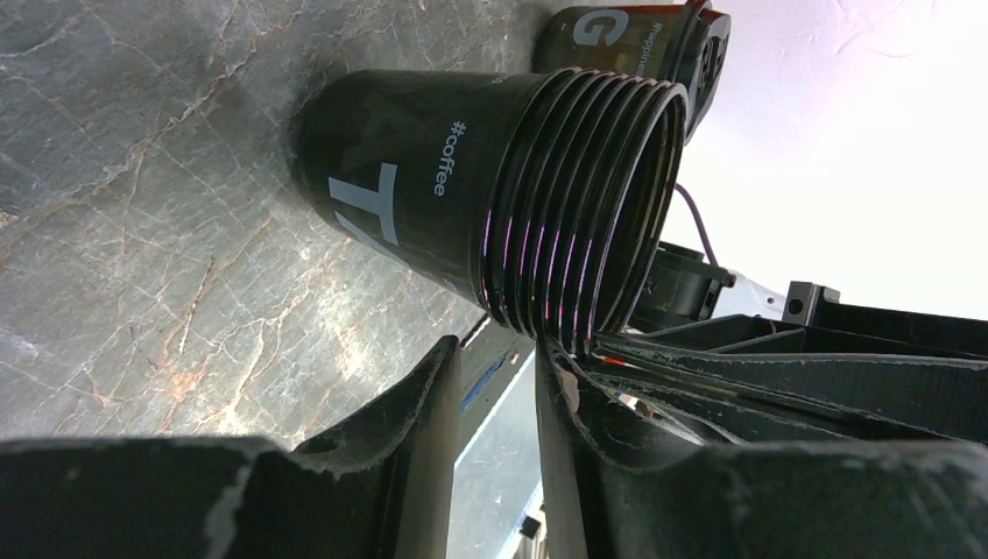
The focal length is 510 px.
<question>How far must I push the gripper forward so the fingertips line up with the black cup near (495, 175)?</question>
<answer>Approximately 2.8 cm.</answer>
